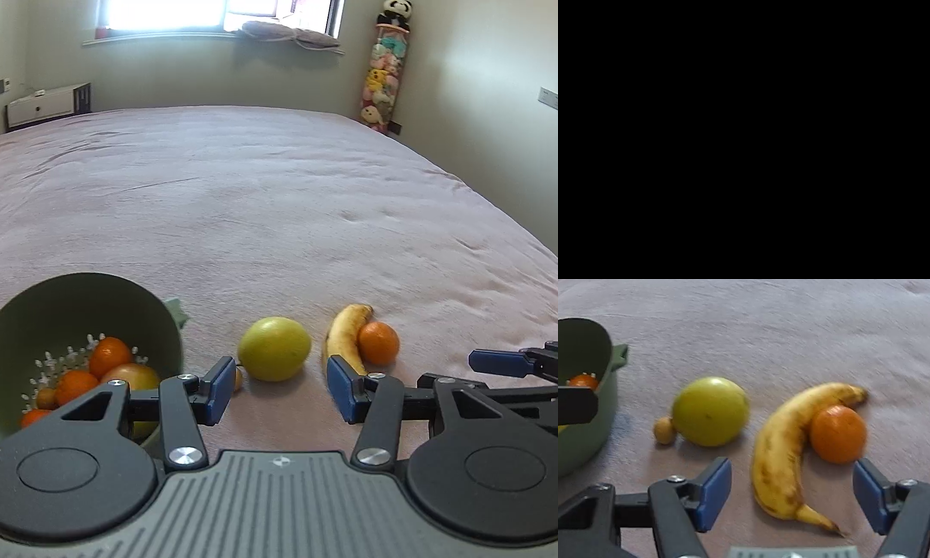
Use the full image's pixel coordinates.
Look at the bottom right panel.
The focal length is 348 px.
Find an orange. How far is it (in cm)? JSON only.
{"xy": [839, 435], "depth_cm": 27.4}
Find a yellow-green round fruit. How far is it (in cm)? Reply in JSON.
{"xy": [711, 411], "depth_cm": 28.4}
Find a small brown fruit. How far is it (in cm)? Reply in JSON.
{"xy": [663, 429], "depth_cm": 30.9}
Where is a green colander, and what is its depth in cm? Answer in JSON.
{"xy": [567, 437], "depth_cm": 25.2}
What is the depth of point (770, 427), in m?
0.288
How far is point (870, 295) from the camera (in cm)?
49.1
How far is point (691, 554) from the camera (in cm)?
6.2
